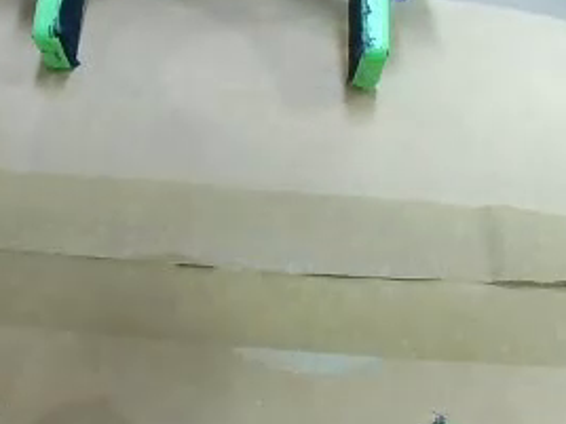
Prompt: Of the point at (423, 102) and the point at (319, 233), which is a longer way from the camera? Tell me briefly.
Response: The more distant is the point at (423, 102).

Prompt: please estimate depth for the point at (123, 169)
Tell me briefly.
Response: About 19.2cm from the camera.

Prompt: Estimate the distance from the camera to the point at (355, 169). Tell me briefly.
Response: Close to 20.5cm.

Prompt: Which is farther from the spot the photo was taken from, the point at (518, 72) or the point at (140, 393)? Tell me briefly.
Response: I think the point at (518, 72).

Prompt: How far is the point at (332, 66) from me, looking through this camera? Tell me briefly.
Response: 23.2cm.

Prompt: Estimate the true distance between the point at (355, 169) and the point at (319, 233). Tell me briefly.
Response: roughly 2.4cm

